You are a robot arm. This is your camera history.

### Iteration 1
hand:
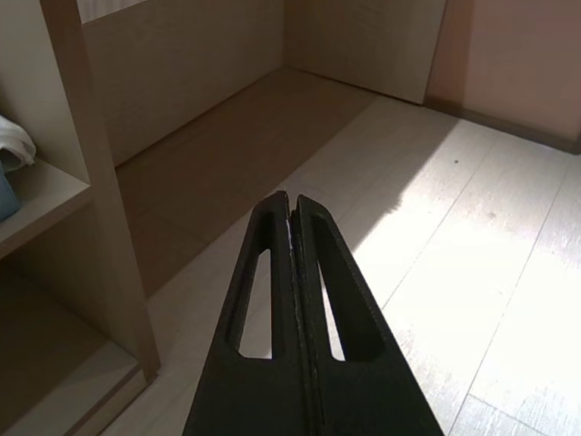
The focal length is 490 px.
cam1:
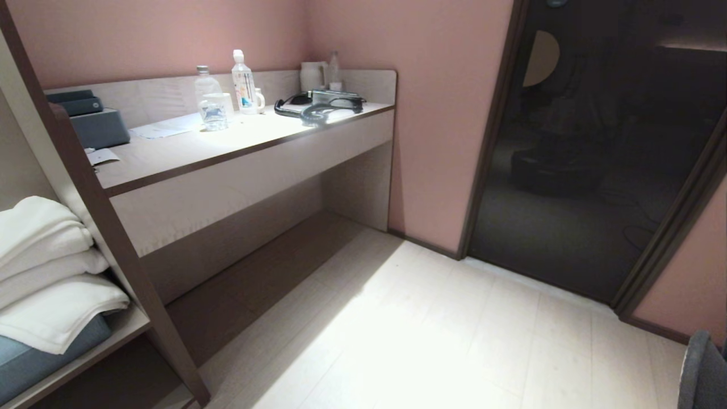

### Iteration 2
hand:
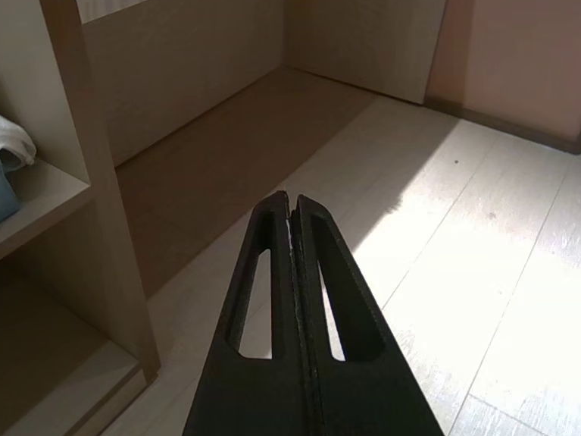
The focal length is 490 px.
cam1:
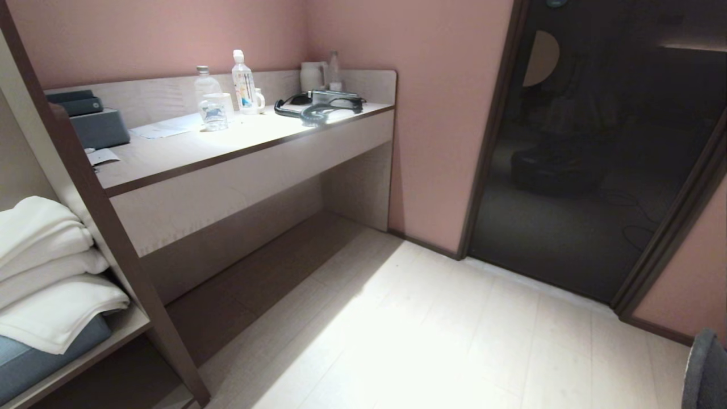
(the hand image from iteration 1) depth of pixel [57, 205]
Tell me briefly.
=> Looks like 508 mm.
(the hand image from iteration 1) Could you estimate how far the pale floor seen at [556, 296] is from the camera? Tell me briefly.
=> Close to 998 mm.
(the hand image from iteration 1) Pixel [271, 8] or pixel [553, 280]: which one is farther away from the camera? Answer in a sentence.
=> Pixel [271, 8] is further away.
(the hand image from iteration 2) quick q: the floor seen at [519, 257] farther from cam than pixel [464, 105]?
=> no
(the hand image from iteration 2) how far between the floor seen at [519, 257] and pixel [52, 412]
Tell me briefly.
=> approx 929 mm
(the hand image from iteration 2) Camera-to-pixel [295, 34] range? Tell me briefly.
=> Somewhere near 1578 mm.
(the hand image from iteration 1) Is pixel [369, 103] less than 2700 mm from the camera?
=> yes
